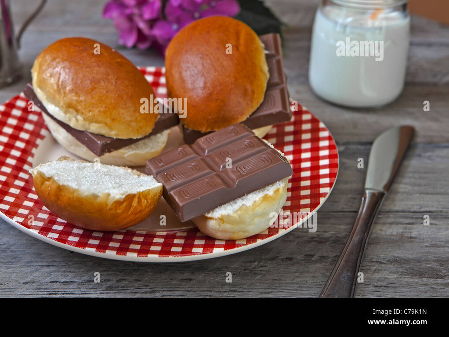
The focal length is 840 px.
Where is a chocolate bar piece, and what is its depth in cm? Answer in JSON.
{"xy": [98, 139], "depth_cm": 47.2}
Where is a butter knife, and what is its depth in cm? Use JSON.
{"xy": [368, 209], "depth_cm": 45.8}
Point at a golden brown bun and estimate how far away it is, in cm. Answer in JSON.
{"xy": [95, 202], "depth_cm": 40.5}
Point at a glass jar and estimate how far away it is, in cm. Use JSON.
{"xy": [360, 38], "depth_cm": 54.2}
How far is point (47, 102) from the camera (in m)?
0.488
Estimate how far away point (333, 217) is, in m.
0.458
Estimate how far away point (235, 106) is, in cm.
48.8
